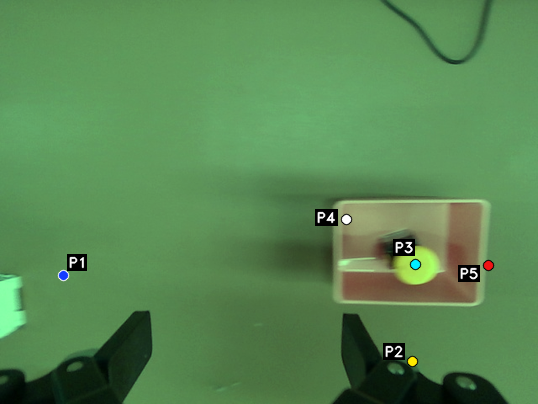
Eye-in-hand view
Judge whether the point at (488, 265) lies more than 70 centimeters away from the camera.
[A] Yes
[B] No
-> B
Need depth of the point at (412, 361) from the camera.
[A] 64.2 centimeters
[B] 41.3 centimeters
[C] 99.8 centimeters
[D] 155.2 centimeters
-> B
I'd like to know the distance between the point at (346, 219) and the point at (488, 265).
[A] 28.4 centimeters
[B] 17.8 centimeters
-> B
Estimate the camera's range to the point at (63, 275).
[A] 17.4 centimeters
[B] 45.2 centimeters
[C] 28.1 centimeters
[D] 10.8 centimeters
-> B
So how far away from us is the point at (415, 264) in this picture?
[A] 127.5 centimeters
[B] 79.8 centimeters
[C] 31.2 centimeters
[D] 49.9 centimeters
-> C
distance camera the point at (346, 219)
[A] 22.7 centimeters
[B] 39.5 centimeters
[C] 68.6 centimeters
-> B
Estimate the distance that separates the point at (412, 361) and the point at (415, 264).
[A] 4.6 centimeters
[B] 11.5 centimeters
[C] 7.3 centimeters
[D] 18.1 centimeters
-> D
